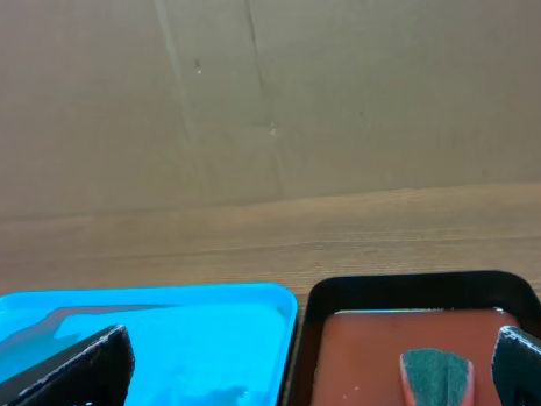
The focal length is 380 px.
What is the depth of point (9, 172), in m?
0.734
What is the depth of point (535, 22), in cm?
50.5
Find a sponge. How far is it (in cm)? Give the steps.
Pixel: (436, 371)
Opposite edges: (403, 383), (474, 383)
Span in pixels = 474 − 403 = 71 px
Actual span ≈ 4.8 cm
Distance from the camera = focal length × actual span / span in pixels = 380 × 4.8 / 71 = 25.7 cm
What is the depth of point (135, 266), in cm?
52.3
